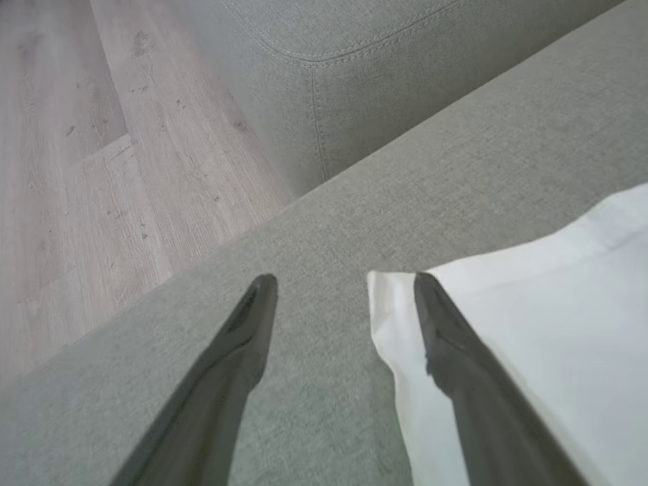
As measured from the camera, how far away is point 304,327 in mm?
158

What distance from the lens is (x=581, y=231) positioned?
138 millimetres

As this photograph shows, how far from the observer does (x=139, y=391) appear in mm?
168

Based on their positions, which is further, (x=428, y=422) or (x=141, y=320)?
(x=141, y=320)

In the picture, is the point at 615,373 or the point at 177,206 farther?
the point at 177,206

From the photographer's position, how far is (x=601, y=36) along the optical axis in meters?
0.210

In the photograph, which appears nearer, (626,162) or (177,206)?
(626,162)

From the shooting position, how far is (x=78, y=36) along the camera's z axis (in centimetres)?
120.3

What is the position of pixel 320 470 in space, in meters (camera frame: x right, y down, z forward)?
(-0.002, 0.083, 0.124)

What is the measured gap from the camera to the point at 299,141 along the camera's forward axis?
14.49 inches

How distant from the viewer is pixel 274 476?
128 millimetres

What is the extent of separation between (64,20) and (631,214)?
69.28 inches

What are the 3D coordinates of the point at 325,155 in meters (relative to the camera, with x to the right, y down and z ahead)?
(0.002, -0.089, 0.363)

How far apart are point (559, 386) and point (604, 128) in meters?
0.133

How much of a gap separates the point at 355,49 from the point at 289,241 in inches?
8.16

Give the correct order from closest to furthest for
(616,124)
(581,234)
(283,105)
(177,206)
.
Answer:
(581,234) < (616,124) < (283,105) < (177,206)

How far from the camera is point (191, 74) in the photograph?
0.944 metres

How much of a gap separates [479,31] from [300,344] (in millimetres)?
331

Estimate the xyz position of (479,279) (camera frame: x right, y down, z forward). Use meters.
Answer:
(0.064, 0.015, 0.140)

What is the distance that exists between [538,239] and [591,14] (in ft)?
1.188

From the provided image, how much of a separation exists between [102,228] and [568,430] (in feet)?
2.787

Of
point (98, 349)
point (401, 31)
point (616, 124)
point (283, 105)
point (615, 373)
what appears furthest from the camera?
point (283, 105)

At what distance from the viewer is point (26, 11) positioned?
143.0 cm
